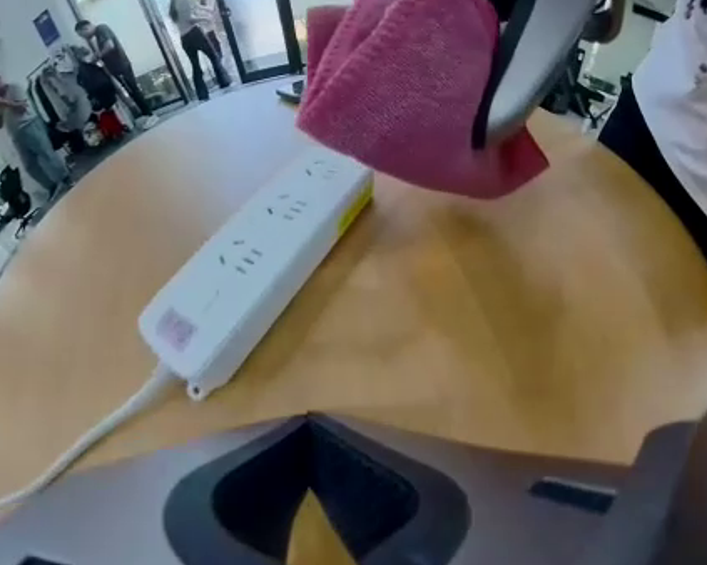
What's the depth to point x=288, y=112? 30.8 cm
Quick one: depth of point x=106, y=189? 24.4 cm
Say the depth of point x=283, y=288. 13.4 cm
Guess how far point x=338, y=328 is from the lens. 13.7 cm
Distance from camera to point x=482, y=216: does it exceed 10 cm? yes
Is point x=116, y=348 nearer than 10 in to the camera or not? yes
